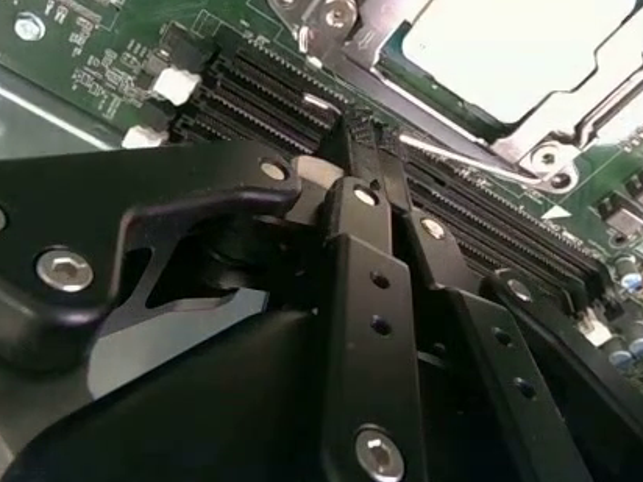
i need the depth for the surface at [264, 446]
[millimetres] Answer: That's 68 millimetres.
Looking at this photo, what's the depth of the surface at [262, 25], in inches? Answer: I'd say 6.1 inches.
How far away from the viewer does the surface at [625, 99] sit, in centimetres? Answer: About 15.5 centimetres.
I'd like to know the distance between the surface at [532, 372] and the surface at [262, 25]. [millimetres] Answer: I'd say 107 millimetres.
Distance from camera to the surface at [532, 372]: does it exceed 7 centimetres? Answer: Yes
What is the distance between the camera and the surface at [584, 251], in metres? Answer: I'd say 0.196 metres.
